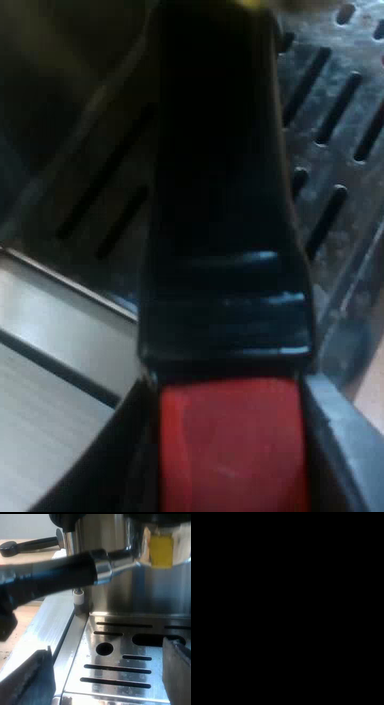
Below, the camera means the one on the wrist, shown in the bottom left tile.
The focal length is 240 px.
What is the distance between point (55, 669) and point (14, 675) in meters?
0.17

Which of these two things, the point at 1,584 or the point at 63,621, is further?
the point at 63,621

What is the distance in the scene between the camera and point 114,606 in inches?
11.75

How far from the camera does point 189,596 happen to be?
27.1 centimetres

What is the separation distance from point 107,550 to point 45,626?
0.416 feet

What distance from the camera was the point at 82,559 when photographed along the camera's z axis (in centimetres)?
18.3

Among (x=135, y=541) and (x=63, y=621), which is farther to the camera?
(x=63, y=621)

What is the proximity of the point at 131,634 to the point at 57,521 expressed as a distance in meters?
0.14

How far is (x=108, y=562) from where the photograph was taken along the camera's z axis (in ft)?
0.61

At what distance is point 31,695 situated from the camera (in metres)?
0.09

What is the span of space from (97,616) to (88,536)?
0.327 feet

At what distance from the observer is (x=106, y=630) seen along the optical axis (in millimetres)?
283

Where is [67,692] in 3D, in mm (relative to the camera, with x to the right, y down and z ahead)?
(-26, 77, 227)

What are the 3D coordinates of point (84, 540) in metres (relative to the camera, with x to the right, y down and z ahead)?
(-0.012, -0.071, 0.254)

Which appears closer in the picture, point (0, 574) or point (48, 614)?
point (0, 574)

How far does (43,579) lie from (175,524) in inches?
3.81

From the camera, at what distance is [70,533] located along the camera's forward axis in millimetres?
239

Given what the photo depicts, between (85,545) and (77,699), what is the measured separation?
153mm

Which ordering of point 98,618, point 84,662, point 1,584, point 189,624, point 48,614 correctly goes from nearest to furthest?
point 1,584, point 84,662, point 189,624, point 98,618, point 48,614

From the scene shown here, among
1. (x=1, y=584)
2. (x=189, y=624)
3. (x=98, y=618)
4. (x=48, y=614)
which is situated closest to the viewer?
(x=1, y=584)

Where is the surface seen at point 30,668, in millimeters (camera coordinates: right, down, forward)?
(-24, 22, 91)

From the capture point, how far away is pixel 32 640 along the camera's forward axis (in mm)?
296

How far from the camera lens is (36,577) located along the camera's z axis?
0.564 ft
